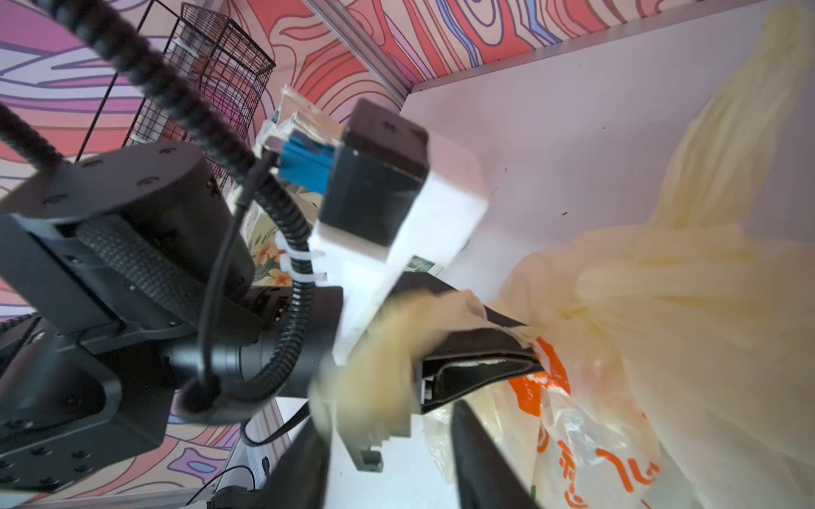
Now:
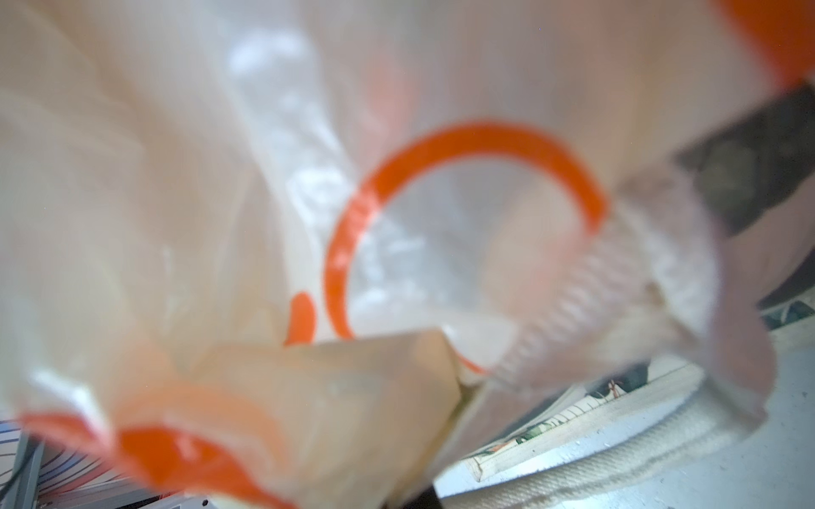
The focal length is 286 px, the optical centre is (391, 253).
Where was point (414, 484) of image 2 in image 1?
moved
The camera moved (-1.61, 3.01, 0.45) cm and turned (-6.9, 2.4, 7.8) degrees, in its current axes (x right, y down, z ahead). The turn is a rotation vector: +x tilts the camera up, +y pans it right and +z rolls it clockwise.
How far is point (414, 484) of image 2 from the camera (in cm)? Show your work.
In image 1: it moved, so can't triangulate
Estimated depth: about 6.0 cm
